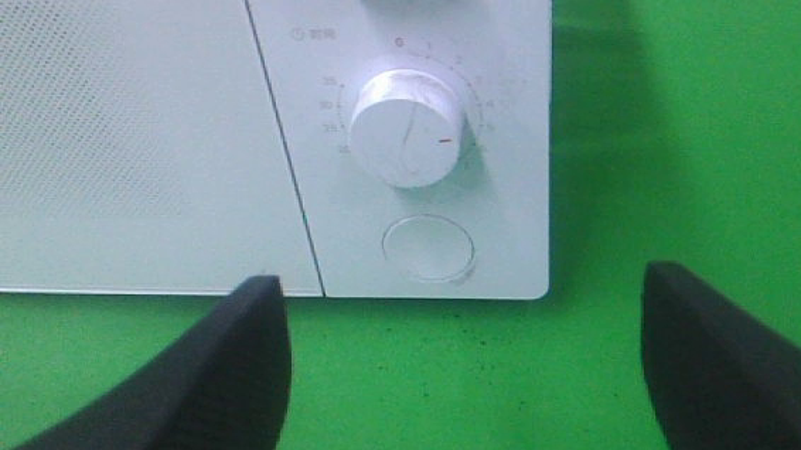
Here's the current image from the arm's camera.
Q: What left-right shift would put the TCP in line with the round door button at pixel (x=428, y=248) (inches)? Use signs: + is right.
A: -0.3
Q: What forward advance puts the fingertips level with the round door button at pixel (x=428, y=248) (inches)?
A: 5.5
